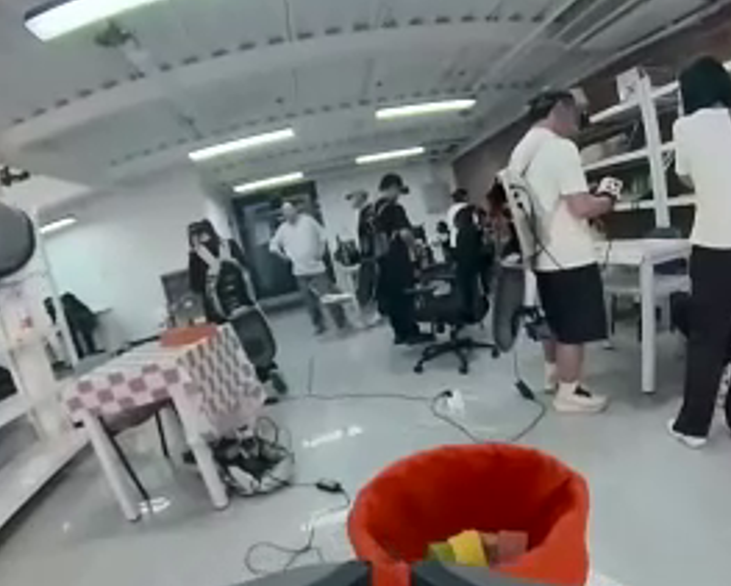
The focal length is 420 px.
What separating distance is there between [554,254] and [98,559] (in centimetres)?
248.7

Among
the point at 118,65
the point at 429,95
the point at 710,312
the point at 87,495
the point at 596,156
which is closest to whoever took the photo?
the point at 710,312

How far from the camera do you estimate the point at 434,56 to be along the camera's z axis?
401.3 centimetres

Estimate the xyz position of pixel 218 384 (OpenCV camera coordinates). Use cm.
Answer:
(-72.2, 43.4, 195.8)

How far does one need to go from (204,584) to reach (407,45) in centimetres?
392.3

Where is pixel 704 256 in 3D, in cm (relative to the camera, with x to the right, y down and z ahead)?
(126.0, -17.3, 130.8)

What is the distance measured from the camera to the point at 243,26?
285.5cm

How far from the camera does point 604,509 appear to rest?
1222 mm

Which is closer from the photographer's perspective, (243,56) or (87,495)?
(87,495)

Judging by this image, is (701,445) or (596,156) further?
(596,156)

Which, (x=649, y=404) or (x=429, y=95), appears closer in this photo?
(x=649, y=404)

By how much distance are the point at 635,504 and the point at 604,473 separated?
0.695ft

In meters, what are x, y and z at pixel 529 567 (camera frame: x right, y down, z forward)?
(0.098, 0.164, 0.207)

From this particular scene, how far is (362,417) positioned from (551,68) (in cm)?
440.9

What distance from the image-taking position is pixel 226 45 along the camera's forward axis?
3.07 meters

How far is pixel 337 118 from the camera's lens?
5070 millimetres

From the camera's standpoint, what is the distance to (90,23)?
7.299 ft

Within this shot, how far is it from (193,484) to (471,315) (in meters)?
2.02

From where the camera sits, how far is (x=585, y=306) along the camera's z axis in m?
1.84

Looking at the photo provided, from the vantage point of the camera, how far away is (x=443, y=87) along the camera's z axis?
195.07 inches

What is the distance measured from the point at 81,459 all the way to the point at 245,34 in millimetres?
3364

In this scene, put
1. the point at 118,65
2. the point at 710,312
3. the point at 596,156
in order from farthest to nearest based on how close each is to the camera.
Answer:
the point at 596,156, the point at 118,65, the point at 710,312

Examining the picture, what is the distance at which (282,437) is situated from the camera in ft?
7.81
